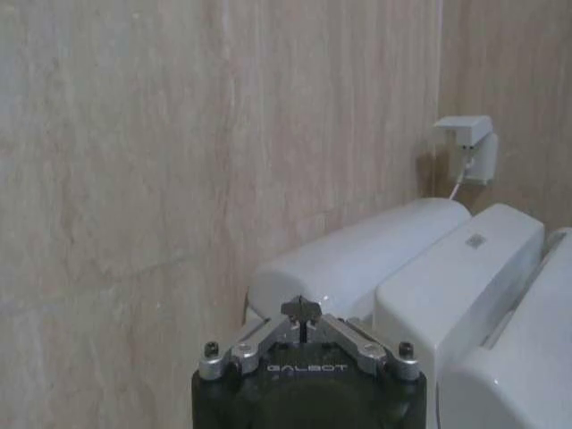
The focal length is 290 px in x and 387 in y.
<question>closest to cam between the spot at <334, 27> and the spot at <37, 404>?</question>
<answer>the spot at <37, 404></answer>
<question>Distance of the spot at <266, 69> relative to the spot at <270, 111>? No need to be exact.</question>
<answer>about 5 centimeters</answer>
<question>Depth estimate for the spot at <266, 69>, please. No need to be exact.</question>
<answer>about 43 centimeters</answer>
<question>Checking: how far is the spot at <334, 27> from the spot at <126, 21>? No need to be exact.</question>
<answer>about 34 centimeters</answer>
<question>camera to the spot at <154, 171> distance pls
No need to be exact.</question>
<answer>about 34 centimeters</answer>
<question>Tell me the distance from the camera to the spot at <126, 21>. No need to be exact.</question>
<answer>about 31 centimeters</answer>
